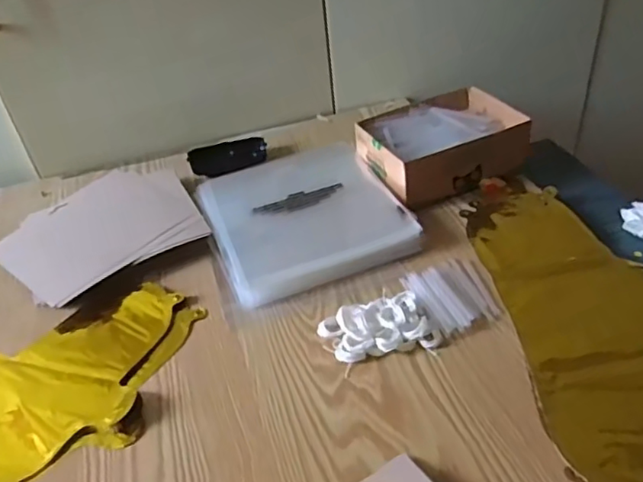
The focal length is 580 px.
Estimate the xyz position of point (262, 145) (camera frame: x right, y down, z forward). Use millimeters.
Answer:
(-87, -140, 838)

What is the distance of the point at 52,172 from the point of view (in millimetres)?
850

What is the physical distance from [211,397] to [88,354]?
0.470 feet

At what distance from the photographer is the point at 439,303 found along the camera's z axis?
0.580 m

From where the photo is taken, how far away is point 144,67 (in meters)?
0.835

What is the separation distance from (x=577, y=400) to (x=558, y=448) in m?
0.051

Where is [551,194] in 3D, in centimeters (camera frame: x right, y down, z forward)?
(28.0, -5.8, 71.4)

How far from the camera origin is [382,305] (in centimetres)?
57.8

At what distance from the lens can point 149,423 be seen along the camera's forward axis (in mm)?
515

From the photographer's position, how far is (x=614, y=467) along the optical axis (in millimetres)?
450

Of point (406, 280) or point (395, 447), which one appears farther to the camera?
point (406, 280)

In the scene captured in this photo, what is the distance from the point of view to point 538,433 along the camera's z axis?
47.6 cm

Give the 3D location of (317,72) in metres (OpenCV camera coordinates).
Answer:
(-0.007, -0.266, 0.910)

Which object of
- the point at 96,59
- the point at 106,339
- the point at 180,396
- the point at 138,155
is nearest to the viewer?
the point at 180,396

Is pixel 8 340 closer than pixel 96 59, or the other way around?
pixel 8 340

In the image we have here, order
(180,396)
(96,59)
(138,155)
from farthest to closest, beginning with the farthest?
(138,155) > (96,59) > (180,396)

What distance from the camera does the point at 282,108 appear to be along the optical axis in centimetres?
93.2

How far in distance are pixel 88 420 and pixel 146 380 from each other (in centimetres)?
6.0

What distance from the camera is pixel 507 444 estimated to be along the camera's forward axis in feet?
1.553

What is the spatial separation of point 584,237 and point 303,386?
1.190 feet

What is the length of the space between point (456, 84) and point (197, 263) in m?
0.618

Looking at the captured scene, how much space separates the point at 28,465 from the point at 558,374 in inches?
18.19

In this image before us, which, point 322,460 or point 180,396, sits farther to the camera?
point 180,396
